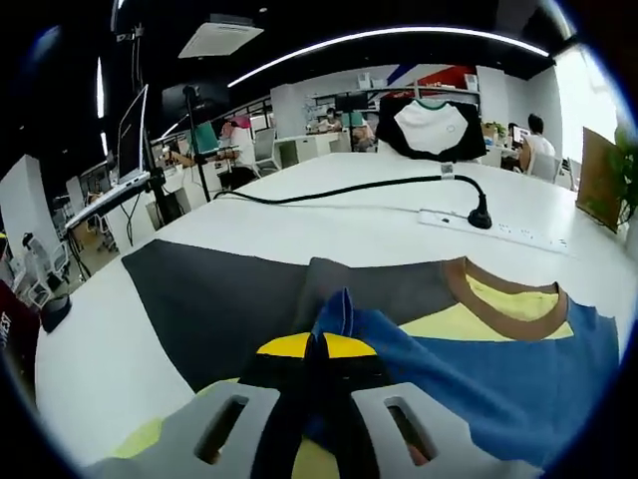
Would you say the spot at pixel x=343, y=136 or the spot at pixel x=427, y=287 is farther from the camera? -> the spot at pixel x=343, y=136
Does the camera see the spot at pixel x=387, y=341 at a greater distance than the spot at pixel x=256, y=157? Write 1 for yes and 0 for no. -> 0
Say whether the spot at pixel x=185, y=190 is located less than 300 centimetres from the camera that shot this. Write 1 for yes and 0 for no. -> 1
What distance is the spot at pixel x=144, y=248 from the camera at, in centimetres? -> 28 centimetres
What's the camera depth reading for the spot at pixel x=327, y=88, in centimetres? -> 458 centimetres
